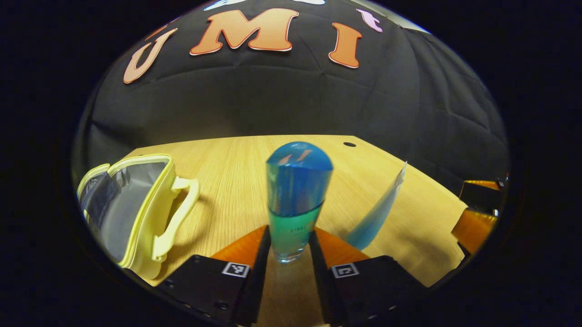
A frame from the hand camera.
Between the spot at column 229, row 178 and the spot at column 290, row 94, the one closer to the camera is the spot at column 229, row 178.
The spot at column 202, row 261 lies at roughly 60 millimeters from the camera.
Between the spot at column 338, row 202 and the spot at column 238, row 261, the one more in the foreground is the spot at column 238, row 261.
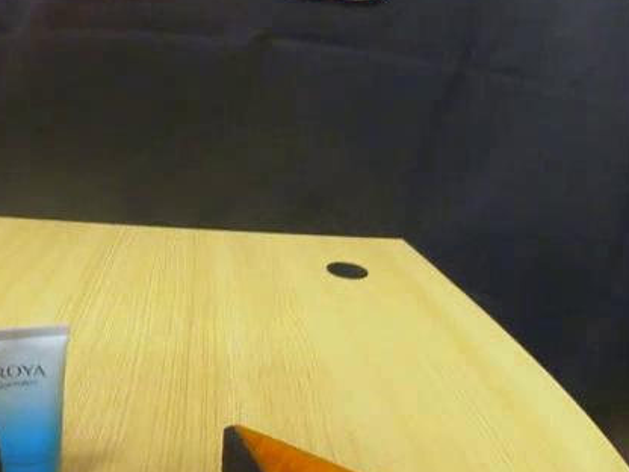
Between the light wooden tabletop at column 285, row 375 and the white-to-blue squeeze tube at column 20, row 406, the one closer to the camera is the white-to-blue squeeze tube.
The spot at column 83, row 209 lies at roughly 626 millimeters from the camera.
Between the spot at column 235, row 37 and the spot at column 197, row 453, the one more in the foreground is the spot at column 197, row 453.
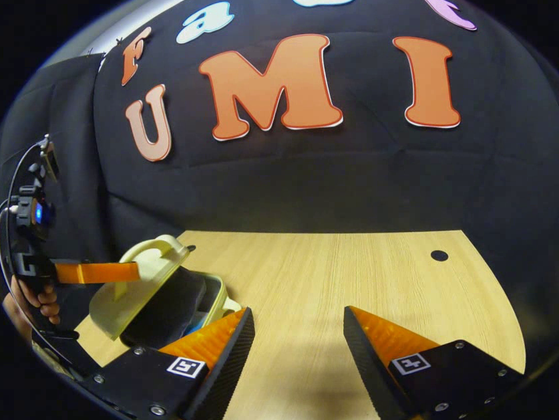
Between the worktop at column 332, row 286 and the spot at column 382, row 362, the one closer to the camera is the spot at column 382, row 362.
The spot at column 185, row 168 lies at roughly 652 millimeters from the camera.
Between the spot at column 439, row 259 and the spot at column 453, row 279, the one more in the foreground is the spot at column 453, row 279.
